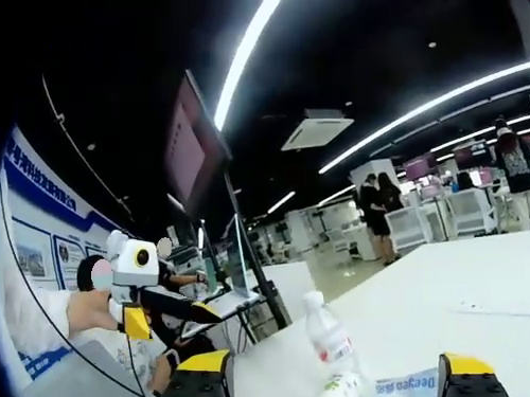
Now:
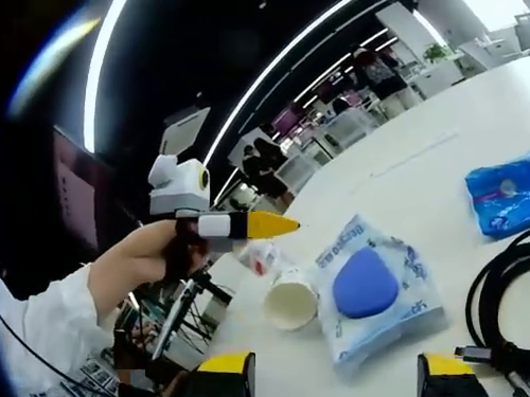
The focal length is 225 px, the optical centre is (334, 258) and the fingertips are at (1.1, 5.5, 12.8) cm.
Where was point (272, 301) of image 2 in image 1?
out of view
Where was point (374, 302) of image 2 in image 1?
out of view
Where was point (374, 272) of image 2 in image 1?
out of view
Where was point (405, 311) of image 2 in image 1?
out of view
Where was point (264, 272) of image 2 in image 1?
[327, 361]
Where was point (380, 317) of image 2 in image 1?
out of view
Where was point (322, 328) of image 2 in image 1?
out of view
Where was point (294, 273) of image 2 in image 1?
[349, 388]
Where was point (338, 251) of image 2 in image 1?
[401, 388]
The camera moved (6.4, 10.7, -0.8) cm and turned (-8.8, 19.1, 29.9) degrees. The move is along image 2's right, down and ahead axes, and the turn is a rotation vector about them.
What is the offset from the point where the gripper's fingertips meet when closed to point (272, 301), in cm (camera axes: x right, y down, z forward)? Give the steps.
Match in image 1: out of view, so can't triangulate
Depth ≈ 28.0 cm
Right of the camera ≈ -8.0 cm
Down from the camera ≈ 5.6 cm
Offset = (right, down, depth) − fingertips = (-8.0, 5.6, 28.0) − (1.1, 5.5, 12.8) = (-9.1, 0.1, 15.2) cm
Is that point where the fingertips would close? no
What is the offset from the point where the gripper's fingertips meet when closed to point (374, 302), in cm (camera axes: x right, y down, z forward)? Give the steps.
Match in image 1: out of view, so can't triangulate
Depth ≈ 21.9 cm
Right of the camera ≈ 4.0 cm
Down from the camera ≈ 4.4 cm
Offset = (right, down, depth) − fingertips = (4.0, 4.4, 21.9) − (1.1, 5.5, 12.8) = (2.9, -1.1, 9.1) cm
Is that point where the fingertips would close? no
